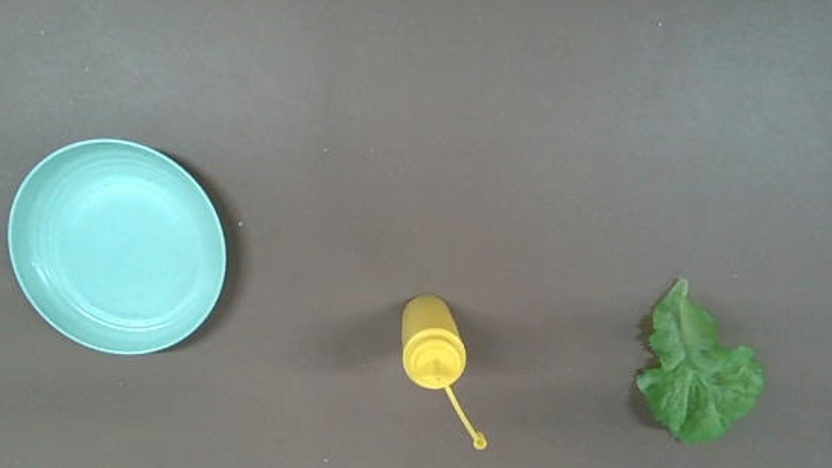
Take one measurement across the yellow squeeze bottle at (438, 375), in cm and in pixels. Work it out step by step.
Actual size ≈ 3.7 cm
Edges: (414, 381), (463, 370)
Apparent size = sqrt((463 - 414)^2 + (381 - 370)^2) = 50 px
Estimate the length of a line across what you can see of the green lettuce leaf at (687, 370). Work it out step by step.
Actual size ≈ 8.9 cm
Edges: (650, 406), (717, 342)
Apparent size = sqrt((717 - 650)^2 + (406 - 342)^2) = 93 px
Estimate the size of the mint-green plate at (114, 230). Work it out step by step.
Actual size ≈ 19.8 cm
Edges: (36, 166), (197, 326)
Apparent size = sqrt((197 - 36)^2 + (326 - 166)^2) = 227 px
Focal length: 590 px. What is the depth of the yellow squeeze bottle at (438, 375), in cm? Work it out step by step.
Depth = focal length * actual size / apparent size = 590 * 3.7 / 50 = 43.7 cm
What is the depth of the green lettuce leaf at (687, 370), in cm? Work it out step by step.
Depth = focal length * actual size / apparent size = 590 * 8.9 / 93 = 56.5 cm
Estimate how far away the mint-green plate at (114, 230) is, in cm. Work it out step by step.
Depth = focal length * actual size / apparent size = 590 * 19.8 / 227 = 51.5 cm
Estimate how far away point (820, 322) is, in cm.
58.1
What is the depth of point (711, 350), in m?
0.57
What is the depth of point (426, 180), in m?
0.55
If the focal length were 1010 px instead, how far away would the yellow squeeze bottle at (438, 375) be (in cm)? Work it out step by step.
Depth = focal length * actual size / apparent size = 1010 * 3.7 / 50 = 74.7 cm
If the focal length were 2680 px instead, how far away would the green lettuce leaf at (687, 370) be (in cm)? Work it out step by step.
Depth = focal length * actual size / apparent size = 2680 * 8.9 / 93 = 256.5 cm
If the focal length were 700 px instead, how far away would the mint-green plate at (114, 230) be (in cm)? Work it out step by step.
Depth = focal length * actual size / apparent size = 700 * 19.8 / 227 = 61.1 cm
